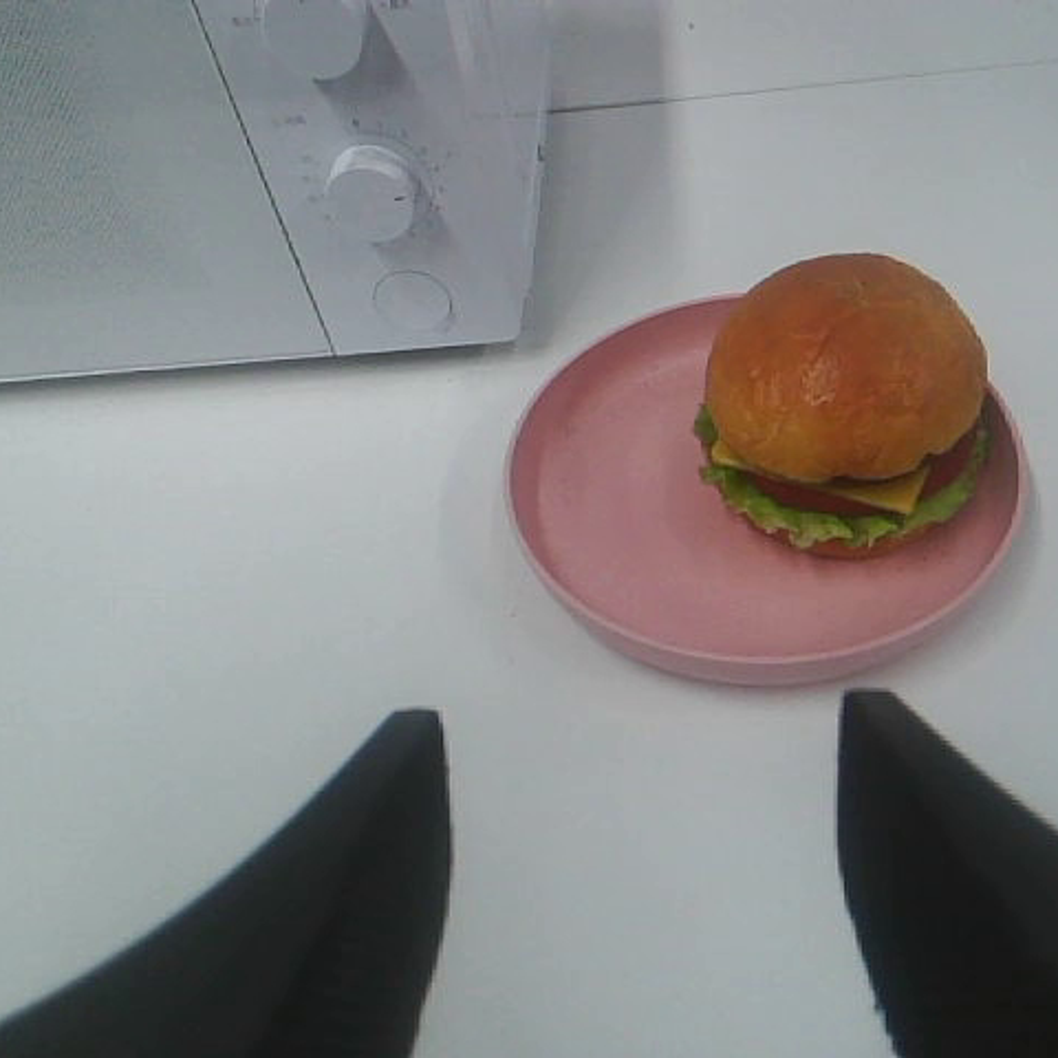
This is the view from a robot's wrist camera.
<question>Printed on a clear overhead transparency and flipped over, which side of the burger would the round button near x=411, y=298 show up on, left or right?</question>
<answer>right</answer>
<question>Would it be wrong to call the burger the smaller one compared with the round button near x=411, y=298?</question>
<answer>yes</answer>
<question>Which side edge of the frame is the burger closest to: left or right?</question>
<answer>right</answer>
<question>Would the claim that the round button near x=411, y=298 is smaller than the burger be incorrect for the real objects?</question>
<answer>no</answer>
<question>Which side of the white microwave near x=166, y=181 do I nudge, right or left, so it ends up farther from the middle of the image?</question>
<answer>right</answer>
